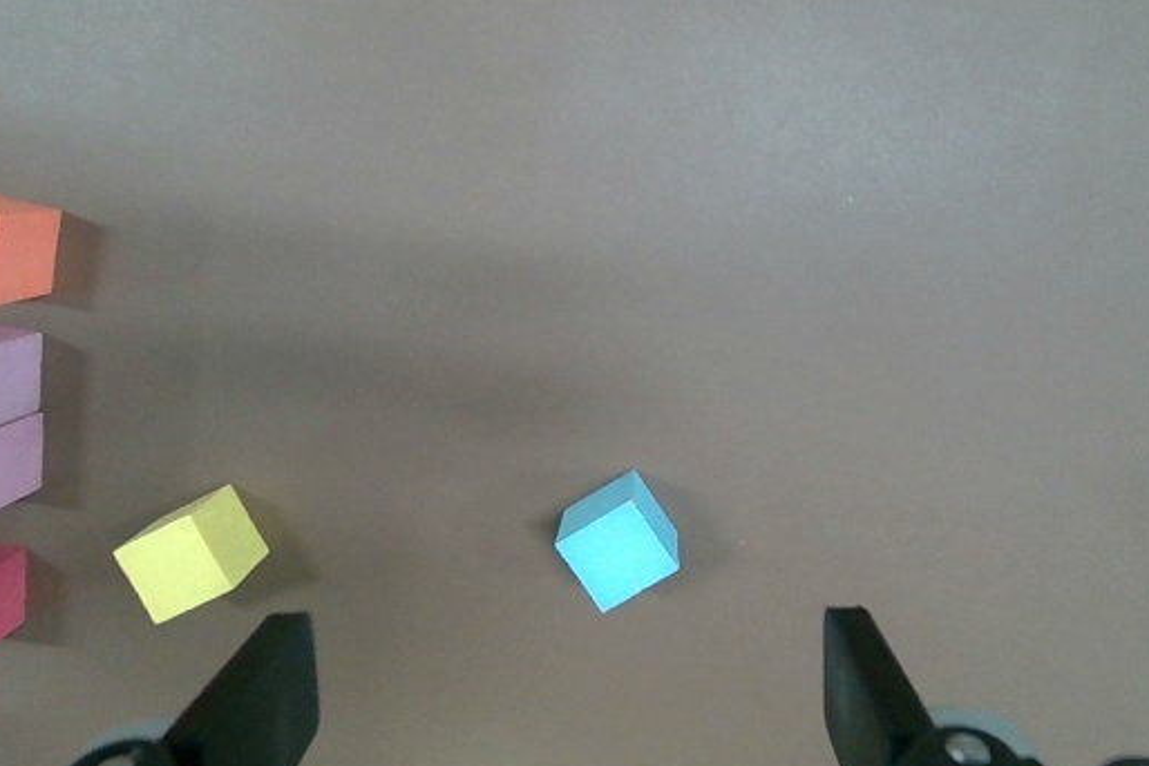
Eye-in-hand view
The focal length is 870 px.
If the sky-blue cube located at column 615, row 543 were in the middle of the frame, which direction, right or left, would the camera turn to put the yellow cube located at column 200, row 550 there instead?
A: left
B: right
A
Which way, left or right in the camera view, would the sky-blue cube located at column 615, row 543 need to slide to close the horizontal gap with the yellow cube located at column 200, row 550?
A: right
B: left
B
